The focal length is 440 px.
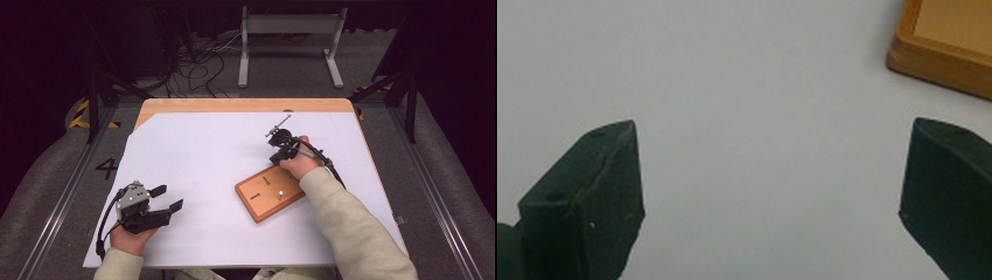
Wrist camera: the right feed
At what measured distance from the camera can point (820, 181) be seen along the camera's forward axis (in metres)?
0.19

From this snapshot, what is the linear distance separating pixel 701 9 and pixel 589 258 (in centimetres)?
23.5

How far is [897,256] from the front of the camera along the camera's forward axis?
169 millimetres

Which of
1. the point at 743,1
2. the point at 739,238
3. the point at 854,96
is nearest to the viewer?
the point at 739,238

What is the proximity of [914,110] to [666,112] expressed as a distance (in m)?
0.13

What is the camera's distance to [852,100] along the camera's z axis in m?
0.23

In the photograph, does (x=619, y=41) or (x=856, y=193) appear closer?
(x=856, y=193)

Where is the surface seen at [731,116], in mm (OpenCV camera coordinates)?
(-6, -11, 219)

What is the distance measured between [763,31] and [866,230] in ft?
0.48

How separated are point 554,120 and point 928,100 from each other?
191mm

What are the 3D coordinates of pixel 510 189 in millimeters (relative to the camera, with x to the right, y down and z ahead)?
(-95, 20, 178)

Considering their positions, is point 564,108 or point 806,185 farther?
point 564,108

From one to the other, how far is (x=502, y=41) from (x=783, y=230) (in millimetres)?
191

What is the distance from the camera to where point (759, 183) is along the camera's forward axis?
0.19 m

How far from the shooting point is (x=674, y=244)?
6.54 inches

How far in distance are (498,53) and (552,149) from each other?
83 mm

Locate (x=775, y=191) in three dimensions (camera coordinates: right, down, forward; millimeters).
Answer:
(13, 22, 187)

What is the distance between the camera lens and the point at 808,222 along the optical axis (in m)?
0.18

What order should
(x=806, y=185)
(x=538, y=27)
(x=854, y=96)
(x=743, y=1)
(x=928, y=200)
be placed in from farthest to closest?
(x=743, y=1) > (x=538, y=27) > (x=854, y=96) > (x=806, y=185) > (x=928, y=200)

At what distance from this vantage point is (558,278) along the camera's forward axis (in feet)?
0.24

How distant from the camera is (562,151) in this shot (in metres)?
0.20

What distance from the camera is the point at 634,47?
9.94 inches

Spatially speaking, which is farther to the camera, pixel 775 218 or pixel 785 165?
pixel 785 165
